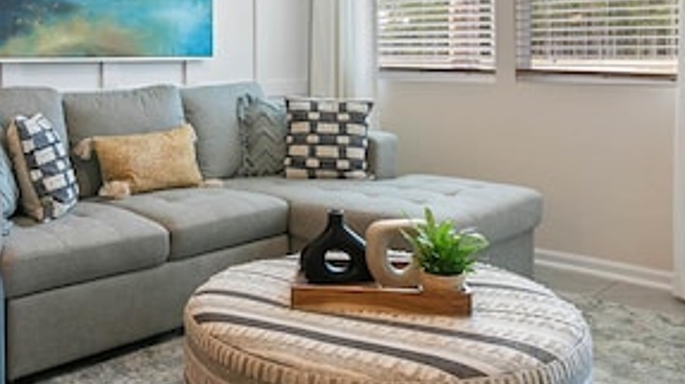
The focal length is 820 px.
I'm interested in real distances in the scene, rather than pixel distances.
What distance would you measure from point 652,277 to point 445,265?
218 cm

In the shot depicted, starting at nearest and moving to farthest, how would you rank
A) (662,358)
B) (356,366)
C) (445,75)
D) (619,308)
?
(356,366)
(662,358)
(619,308)
(445,75)

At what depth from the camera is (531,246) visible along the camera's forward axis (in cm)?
376

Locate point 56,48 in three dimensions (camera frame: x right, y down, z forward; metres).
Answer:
(-1.25, -0.62, 3.42)

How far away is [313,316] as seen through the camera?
206 centimetres

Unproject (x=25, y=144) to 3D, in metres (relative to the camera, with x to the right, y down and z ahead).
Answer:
(-1.16, -0.17, 2.88)

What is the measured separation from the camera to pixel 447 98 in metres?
4.51

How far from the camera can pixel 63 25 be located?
11.3 ft

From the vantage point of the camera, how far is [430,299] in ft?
6.94

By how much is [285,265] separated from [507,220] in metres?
1.29

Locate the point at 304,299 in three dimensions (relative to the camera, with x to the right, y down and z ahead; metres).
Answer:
(-0.10, 0.27, 2.12)

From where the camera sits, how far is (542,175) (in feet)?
14.0

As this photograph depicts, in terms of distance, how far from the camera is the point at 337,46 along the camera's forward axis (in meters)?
4.75

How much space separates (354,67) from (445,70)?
517 millimetres

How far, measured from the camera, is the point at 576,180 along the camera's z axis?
13.7 feet

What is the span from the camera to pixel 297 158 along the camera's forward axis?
3947mm

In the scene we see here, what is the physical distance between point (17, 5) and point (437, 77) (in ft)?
7.41

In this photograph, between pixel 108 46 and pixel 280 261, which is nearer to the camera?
pixel 280 261

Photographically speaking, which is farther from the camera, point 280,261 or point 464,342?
point 280,261

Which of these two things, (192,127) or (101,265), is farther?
(192,127)

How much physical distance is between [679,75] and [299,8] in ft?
6.94

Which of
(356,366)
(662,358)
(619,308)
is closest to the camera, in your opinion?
(356,366)

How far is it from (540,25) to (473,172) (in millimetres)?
821
